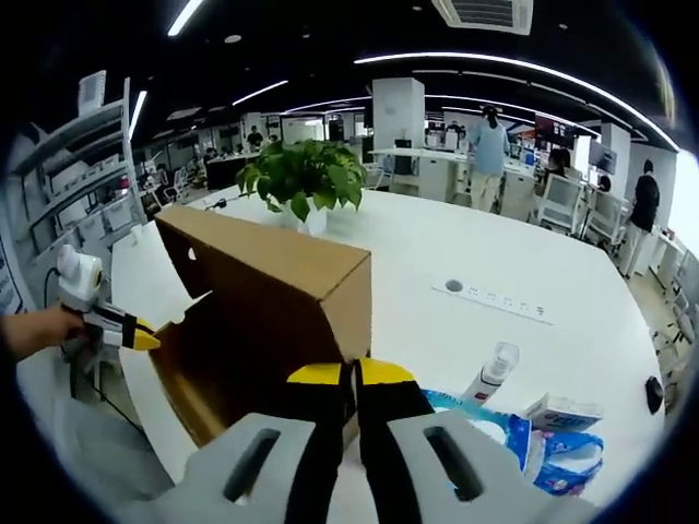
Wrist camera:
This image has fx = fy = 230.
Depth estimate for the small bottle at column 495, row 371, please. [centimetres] Approx. 18.0 centimetres
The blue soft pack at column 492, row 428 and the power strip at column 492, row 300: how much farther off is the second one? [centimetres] Approx. 23.6 centimetres
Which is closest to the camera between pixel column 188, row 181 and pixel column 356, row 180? Pixel column 356, row 180
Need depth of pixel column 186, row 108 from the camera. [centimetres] Approx. 389.6 centimetres
